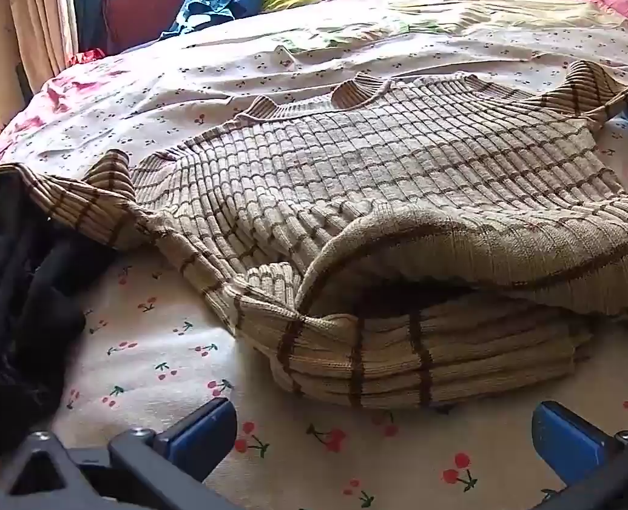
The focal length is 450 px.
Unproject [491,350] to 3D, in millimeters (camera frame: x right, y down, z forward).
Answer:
(75, 40, 180)

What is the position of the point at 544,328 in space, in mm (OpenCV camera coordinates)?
(101, 31, 178)

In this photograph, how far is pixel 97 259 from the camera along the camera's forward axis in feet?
1.04

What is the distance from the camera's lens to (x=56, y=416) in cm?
22.0

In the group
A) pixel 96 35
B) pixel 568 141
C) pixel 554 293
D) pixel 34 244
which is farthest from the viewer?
pixel 96 35

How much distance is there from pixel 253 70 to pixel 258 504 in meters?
0.62

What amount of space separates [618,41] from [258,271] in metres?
0.76

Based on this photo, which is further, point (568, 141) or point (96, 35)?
point (96, 35)

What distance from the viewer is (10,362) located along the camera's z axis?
21.9 cm

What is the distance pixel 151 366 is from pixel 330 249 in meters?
0.12

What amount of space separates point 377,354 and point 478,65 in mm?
498

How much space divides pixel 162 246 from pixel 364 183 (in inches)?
6.10

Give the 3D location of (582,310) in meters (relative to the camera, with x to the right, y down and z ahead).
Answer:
(0.114, 0.022, 0.167)

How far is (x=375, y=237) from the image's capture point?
0.619 feet

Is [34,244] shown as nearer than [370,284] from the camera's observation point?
No

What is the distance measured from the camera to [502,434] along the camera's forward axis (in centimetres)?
16.8

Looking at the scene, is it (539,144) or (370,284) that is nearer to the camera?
(370,284)

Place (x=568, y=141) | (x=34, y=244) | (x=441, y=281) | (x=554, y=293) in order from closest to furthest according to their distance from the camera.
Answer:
(x=554, y=293)
(x=441, y=281)
(x=34, y=244)
(x=568, y=141)

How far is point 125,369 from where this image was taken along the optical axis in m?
0.23

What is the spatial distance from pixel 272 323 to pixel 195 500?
11.4 centimetres

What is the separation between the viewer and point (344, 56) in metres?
0.67

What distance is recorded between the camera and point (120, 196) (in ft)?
0.99

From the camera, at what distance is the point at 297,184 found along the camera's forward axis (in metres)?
0.36
